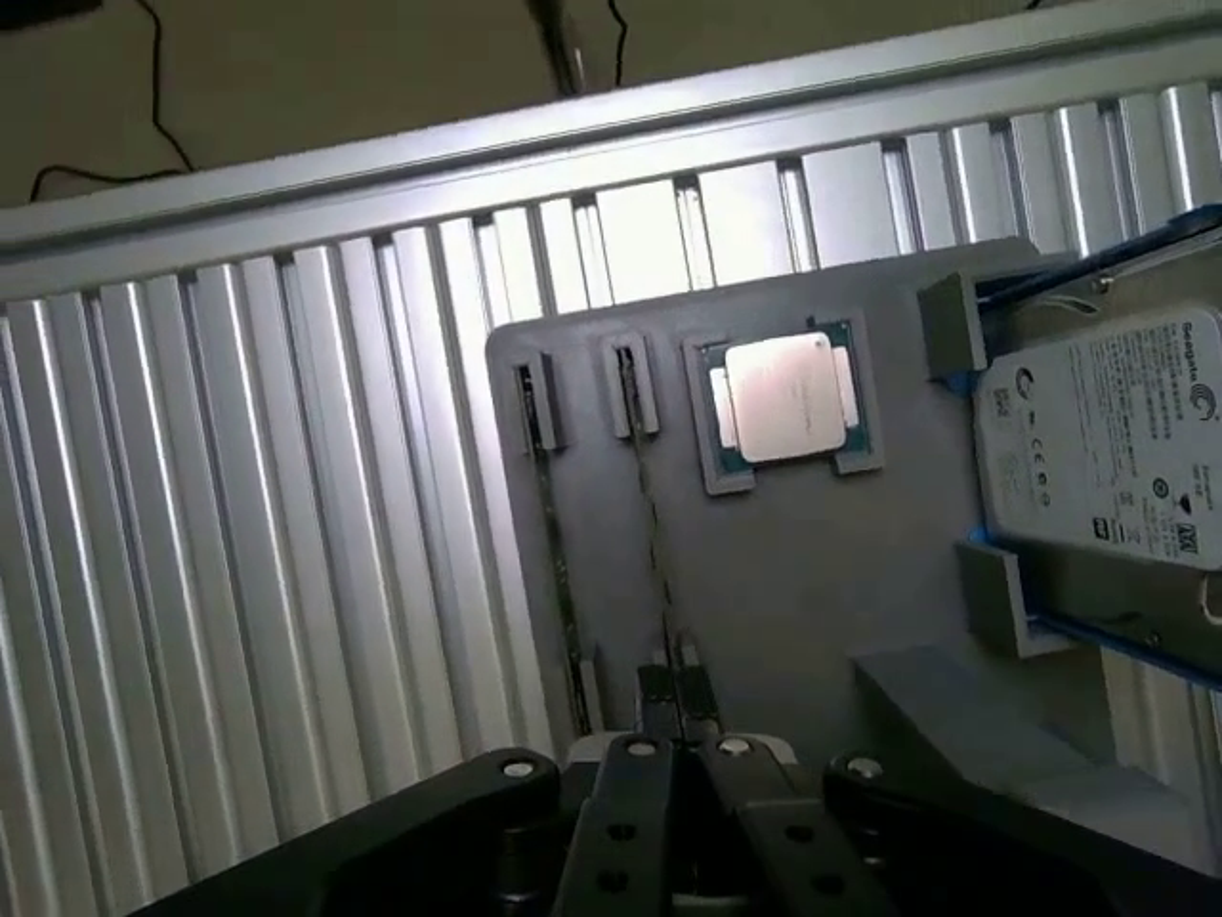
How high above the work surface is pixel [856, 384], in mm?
19

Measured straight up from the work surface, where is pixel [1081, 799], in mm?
141

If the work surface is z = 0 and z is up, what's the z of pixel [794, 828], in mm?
204

